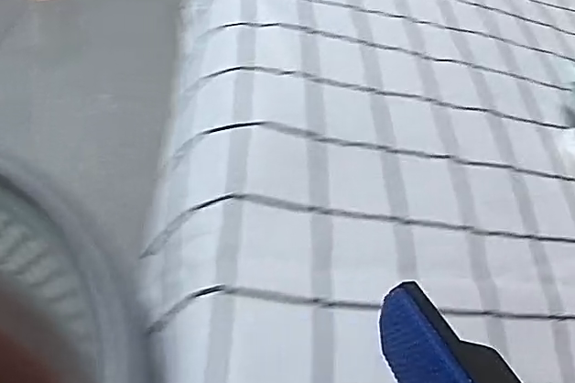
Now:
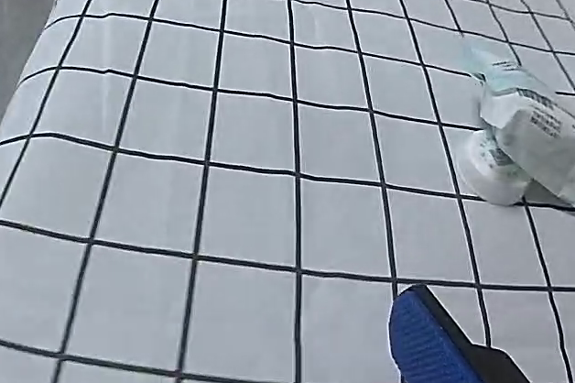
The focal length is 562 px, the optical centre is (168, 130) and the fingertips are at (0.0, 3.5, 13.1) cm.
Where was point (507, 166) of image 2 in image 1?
out of view
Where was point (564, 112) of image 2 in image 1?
out of view
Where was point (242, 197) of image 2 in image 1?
[419, 175]
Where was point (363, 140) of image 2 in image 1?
[493, 134]
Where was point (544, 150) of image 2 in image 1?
out of view
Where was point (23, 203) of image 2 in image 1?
[257, 180]
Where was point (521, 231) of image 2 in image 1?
out of view
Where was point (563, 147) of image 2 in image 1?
out of view
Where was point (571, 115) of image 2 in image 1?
out of view
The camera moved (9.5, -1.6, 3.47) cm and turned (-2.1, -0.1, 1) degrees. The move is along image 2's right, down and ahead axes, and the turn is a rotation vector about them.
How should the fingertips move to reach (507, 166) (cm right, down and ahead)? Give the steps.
Same point in image 1: out of view, so can't triangulate
Depth ≈ 22.6 cm
Right of the camera ≈ 15.7 cm
Down from the camera ≈ 1.7 cm
Offset = (right, down, depth) - fingertips = (15.7, 1.7, 22.6) - (0.0, 3.5, 13.1) = (15.7, -1.8, 9.5) cm
Between the fingers? no
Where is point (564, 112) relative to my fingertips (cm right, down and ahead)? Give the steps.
Same point in image 1: out of view, so can't triangulate
Depth ≈ 21.2 cm
Right of the camera ≈ 18.2 cm
Down from the camera ≈ -0.9 cm
Offset = (right, down, depth) - fingertips = (18.2, -0.9, 21.2) - (0.0, 3.5, 13.1) = (18.2, -4.4, 8.1) cm
Between the fingers? no
